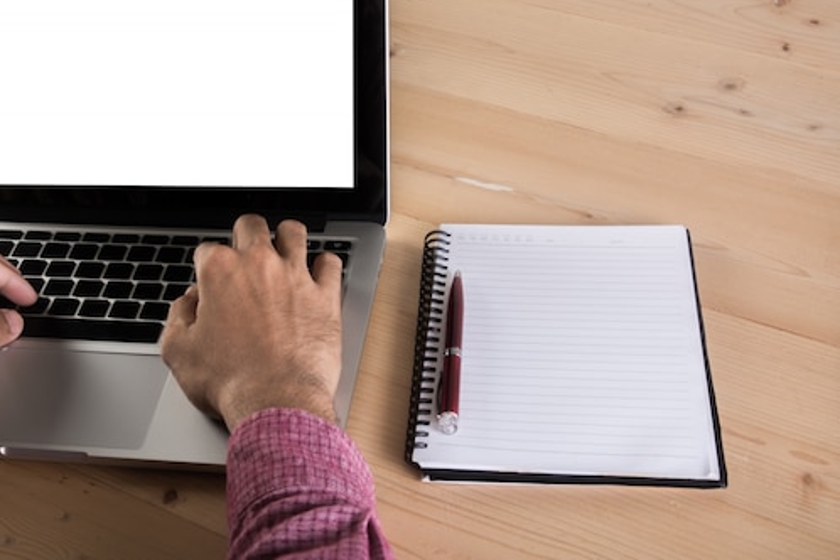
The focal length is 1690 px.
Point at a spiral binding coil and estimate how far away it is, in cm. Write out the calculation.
Location: (427, 338)
Edges: (409, 461), (439, 231)
Size in the image = √((439 - 409)² + (461 - 231)²) = 232 px
True size ≈ 14.3 cm
Depth = focal length · true size / size in the image = 1690 · 14.3 / 232 = 104.2 cm
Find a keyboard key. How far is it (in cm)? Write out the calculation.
Location: (91, 329)
Edges: (26, 326), (161, 333)
Size in the image = √((161 - 26)² + (333 - 326)²) = 135 px
True size ≈ 8.5 cm
Depth = focal length · true size / size in the image = 1690 · 8.5 / 135 = 106.4 cm
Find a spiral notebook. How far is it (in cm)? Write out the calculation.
Location: (565, 360)
Edges: (420, 316), (714, 400)
Size in the image = √((714 - 420)² + (400 - 316)²) = 306 px
True size ≈ 18.3 cm
Depth = focal length · true size / size in the image = 1690 · 18.3 / 306 = 101.1 cm
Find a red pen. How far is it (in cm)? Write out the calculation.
Location: (451, 361)
Edges: (447, 434), (457, 272)
Size in the image = √((457 - 447)² + (434 - 272)²) = 162 px
True size ≈ 9.6 cm
Depth = focal length · true size / size in the image = 1690 · 9.6 / 162 = 100.1 cm
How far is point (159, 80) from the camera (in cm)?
110.9
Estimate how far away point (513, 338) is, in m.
1.032
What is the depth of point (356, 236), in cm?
111.2
